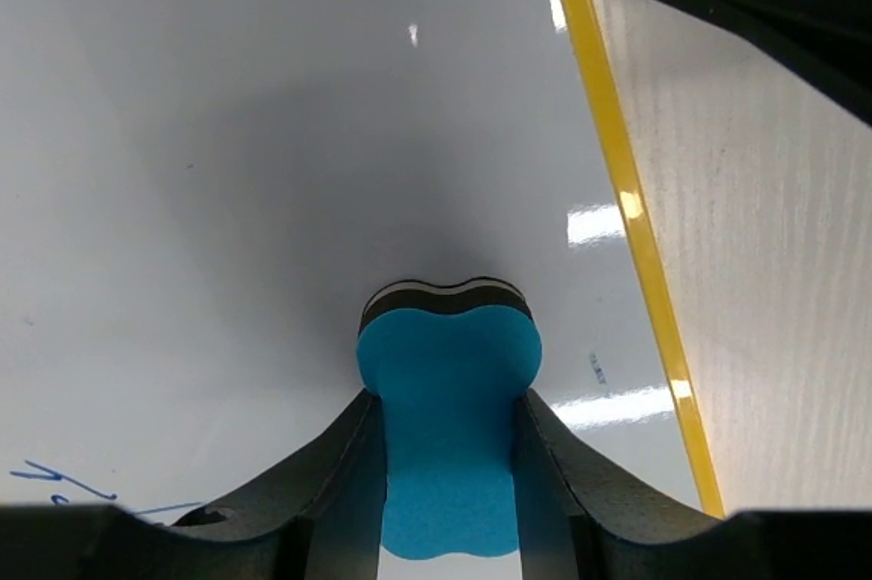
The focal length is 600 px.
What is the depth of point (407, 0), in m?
0.115
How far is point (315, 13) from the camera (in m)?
0.117
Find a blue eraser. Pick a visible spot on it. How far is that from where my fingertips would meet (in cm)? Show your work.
Where the fingertips would meet: pixel (451, 398), depth: about 14.9 cm
Blue eraser: pixel (453, 352), depth: about 12.9 cm
Ahead = object depth - fingertip depth = 12.9 - 14.9 = -2.0 cm
Right of the fingertips: about 0.1 cm
Down from the fingertips: about -1.2 cm
Total distance = sqrt(ahead^2 + right^2 + down^2) = sqrt((-2.0)^2 + 0.1^2 + (-1.2)^2) = 2.3 cm
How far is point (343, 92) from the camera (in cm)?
12.4
